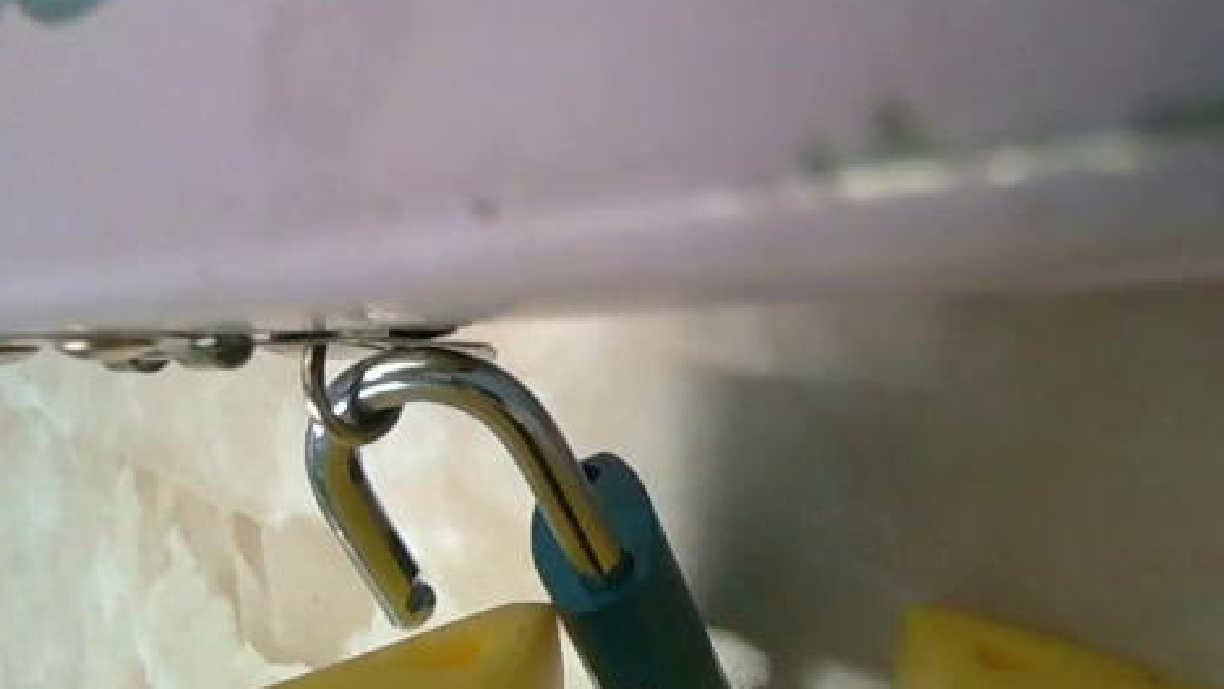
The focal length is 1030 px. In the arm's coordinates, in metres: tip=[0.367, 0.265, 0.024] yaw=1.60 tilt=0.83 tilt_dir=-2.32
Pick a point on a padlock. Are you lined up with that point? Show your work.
Padlock: at (651, 661)
Where the gripper would land if lowered straight down: (730, 654)
Error right in the picture ≈ -0.004 m
Error up in the picture ≈ 0.000 m
Picture right, in the arm's axes = (cos(yaw), sin(yaw)) = (cos(1.60), sin(1.60)) = (-0.029, 1.000)
Picture up, in the arm's axes = (-sin(yaw), cos(yaw)) = (-1.000, -0.029)
Move = error right × picture right + error up × picture up = -0.004 × (-0.029, 1.000) + 0.000 × (-1.000, -0.029) = (0.000, -0.004) m
Target = tip + move = (0.367, 0.265) + (0.000, -0.004) = (0.367, 0.261) m
Distance to move = √(0.000² + (-0.004)²) = 0.004 m
Lined up (within 0.02 m)? 0.004 < 0.02, so yes
